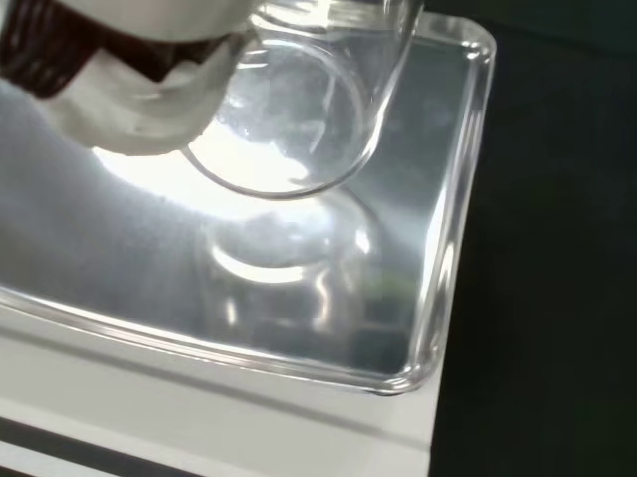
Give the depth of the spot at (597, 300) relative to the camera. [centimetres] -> Depth: 25.6cm.
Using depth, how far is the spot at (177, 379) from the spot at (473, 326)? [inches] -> Close to 4.7in.
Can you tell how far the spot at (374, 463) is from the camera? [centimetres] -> That's 18.2cm.
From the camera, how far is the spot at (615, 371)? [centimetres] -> I'd estimate 23.8cm.
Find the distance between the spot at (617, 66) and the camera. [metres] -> The spot at (617, 66) sits about 0.342m away.
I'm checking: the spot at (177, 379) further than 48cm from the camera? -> no
